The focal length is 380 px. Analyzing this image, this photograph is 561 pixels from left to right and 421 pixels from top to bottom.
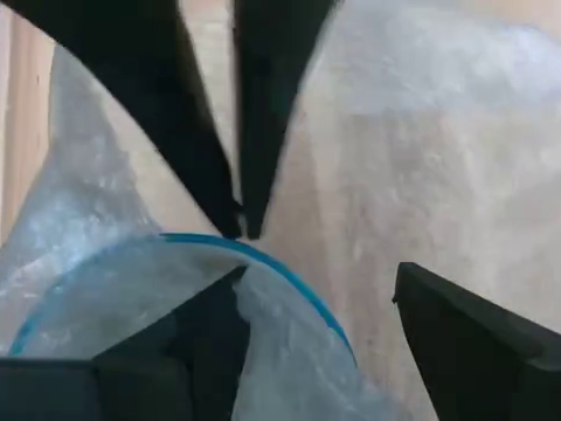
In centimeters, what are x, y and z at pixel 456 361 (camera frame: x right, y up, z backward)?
(3.5, -3.0, -7.4)

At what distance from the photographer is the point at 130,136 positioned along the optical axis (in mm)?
226

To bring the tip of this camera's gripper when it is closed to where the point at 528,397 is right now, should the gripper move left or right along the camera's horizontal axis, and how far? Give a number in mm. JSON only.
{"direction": "right", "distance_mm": 24}

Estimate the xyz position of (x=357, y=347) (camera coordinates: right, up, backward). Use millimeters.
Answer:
(40, -71, -195)

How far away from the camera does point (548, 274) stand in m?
0.205

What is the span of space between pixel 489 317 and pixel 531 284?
167 mm

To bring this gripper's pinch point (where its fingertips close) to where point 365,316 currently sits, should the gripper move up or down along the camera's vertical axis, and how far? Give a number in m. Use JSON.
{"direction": "down", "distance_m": 0.037}

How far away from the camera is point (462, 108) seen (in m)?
0.231

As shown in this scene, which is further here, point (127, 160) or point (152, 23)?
point (127, 160)

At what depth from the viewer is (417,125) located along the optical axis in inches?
8.98

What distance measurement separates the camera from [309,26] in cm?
7.1

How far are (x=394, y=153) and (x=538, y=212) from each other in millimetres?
89

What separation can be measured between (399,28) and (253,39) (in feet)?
0.698

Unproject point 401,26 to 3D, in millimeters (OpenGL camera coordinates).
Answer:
(80, 121, -246)

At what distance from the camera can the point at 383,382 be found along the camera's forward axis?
0.626 ft

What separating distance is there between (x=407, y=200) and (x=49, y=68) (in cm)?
23.3

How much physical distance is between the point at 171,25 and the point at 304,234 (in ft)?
0.505

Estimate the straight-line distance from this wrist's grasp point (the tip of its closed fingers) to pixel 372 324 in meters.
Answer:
0.105

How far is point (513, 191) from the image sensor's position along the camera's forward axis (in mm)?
217

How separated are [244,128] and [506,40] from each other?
24.2 centimetres

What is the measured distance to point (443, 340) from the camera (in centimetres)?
7.9

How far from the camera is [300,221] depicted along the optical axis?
213 millimetres

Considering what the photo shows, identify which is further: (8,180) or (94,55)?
(8,180)

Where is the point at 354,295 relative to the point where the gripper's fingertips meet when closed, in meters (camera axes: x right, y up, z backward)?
(0.027, -0.026, -0.094)

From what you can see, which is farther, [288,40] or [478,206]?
[478,206]
